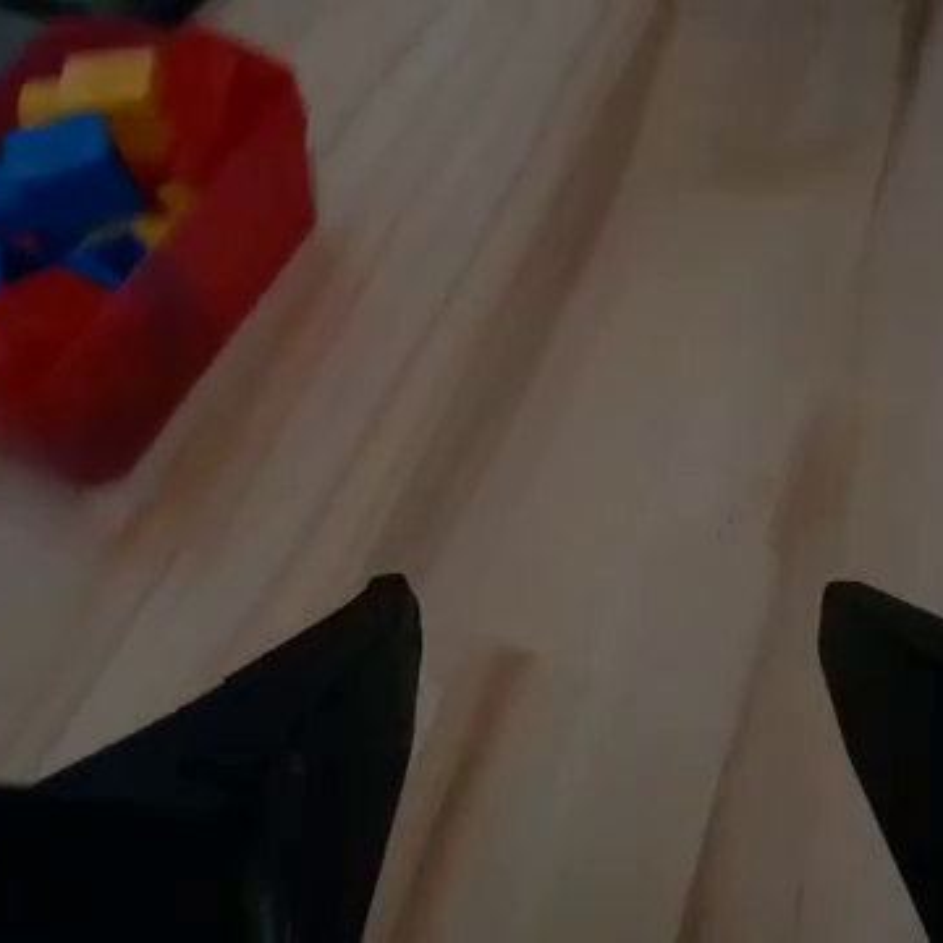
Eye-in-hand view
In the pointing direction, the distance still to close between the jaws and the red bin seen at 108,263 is 227 millimeters.
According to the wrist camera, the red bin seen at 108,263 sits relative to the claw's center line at 24 millimeters up.
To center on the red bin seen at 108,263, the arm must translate left.
